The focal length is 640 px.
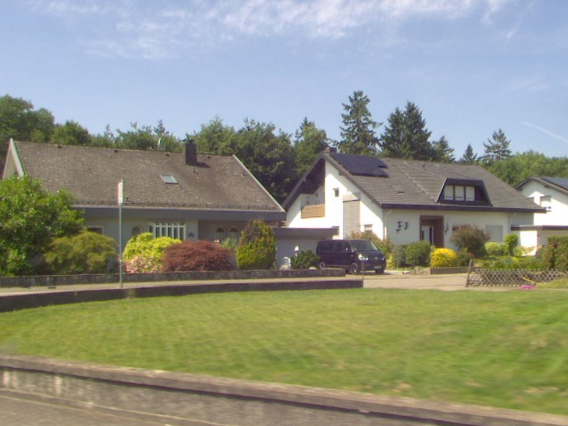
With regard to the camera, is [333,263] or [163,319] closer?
[163,319]

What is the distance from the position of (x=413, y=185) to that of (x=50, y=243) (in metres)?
27.5

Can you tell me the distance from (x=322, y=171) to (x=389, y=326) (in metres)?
40.1

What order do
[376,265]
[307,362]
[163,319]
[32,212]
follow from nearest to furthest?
[307,362] → [163,319] → [32,212] → [376,265]

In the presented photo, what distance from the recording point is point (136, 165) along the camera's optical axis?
1525 inches

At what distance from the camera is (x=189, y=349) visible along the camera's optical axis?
9076 mm

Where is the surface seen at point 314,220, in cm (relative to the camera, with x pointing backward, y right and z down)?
(-5061, 245, 59)

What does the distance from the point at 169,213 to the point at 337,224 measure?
54.1 feet

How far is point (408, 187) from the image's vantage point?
1830 inches

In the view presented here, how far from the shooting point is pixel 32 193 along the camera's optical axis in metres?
30.4

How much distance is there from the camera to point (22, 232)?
93.4 ft

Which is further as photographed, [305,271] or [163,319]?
[305,271]

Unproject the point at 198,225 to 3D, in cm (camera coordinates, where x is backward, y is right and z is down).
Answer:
(-3606, -472, 66)

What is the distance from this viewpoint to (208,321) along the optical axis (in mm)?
11882

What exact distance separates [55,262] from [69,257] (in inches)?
34.8

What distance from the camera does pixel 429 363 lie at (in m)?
7.21

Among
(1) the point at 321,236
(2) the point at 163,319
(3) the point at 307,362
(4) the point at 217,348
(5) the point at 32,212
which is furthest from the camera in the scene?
(1) the point at 321,236

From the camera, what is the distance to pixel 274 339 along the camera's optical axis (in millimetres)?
9370

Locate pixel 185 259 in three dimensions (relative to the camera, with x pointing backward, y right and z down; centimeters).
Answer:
(-3049, -463, 212)

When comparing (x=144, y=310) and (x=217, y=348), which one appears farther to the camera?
(x=144, y=310)

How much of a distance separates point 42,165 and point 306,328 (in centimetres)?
2895

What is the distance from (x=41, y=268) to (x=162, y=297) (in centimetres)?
1257

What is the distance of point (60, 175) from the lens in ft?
115
